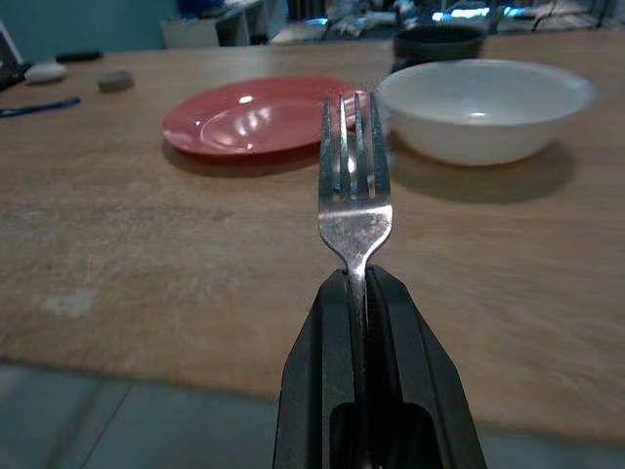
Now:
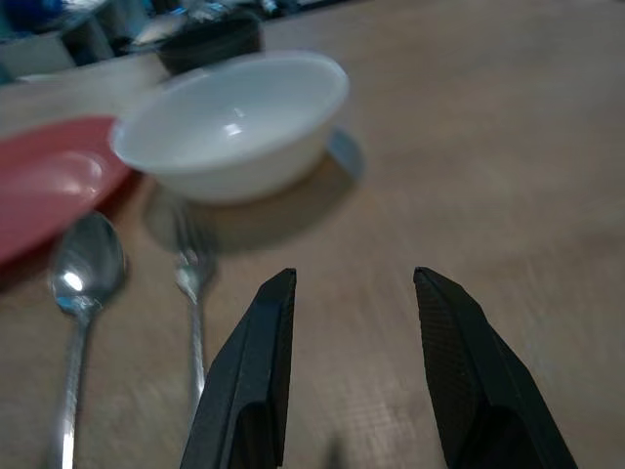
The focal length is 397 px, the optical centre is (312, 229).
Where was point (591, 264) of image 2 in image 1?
out of view
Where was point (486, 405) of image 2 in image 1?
on the gripper
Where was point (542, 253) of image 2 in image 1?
out of view
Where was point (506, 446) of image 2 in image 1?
on the gripper
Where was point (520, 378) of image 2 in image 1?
on the gripper
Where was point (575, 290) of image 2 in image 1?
out of view
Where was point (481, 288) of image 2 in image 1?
out of view
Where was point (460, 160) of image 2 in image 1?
out of view
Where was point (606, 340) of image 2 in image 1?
out of view
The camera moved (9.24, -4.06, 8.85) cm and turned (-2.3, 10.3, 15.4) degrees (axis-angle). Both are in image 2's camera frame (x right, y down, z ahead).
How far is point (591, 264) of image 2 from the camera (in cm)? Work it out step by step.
Match in image 1: out of view, so can't triangulate
Depth ≈ 16.7 cm
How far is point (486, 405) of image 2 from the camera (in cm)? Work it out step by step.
Match in image 1: it moves with the camera, so can't triangulate
Depth ≈ 6.5 cm
